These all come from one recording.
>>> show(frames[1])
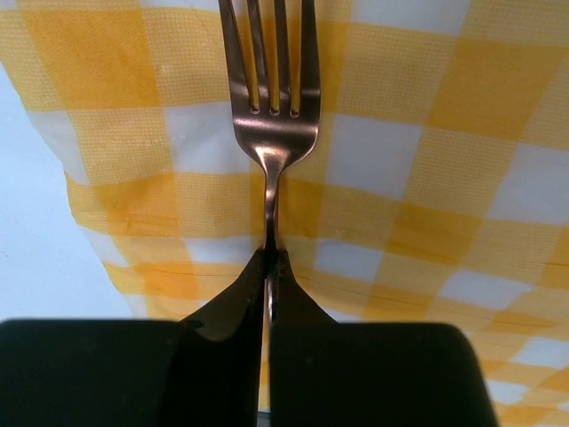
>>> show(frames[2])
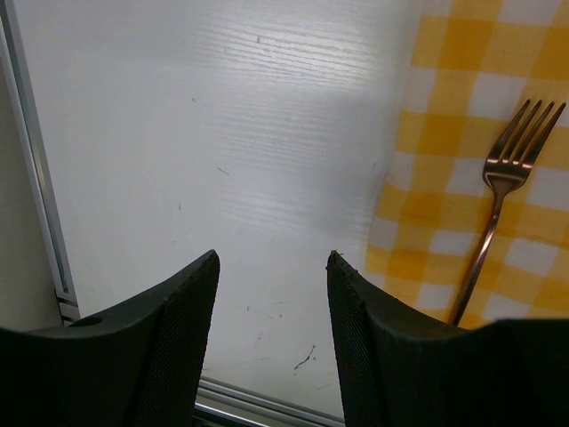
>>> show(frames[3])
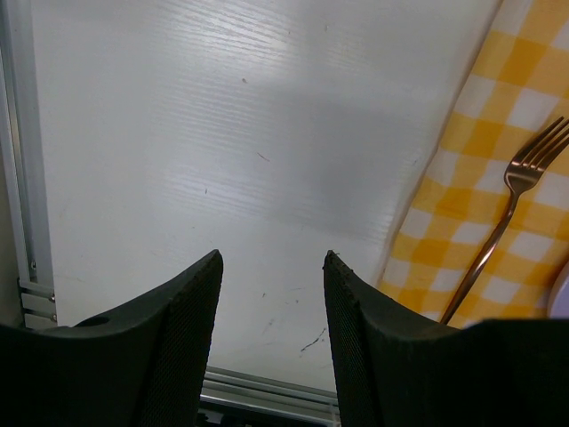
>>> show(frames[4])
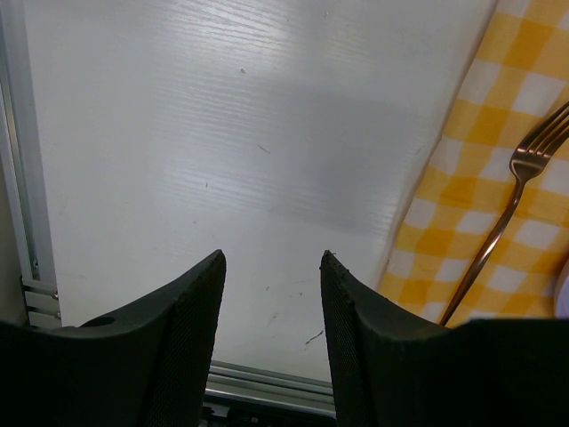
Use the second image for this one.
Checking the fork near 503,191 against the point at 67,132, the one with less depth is the fork near 503,191.
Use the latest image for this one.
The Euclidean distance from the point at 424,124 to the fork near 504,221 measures 104 mm.
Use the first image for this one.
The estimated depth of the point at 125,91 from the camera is 105 mm.
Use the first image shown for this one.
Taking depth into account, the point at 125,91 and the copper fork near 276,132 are 47 mm apart.
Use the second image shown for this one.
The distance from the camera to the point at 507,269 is 245 mm.
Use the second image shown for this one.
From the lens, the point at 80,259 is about 362 mm away.
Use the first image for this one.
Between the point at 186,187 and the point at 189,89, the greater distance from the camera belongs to the point at 186,187.
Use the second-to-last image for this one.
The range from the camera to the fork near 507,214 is 273 mm.
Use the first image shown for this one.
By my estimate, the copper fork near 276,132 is 106 mm from the camera.
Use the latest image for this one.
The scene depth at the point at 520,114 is 239 mm.
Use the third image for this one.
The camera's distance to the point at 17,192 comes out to 315 mm.
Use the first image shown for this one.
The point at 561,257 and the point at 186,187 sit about 141 mm from each other.
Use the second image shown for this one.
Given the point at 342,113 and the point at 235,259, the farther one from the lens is the point at 235,259.
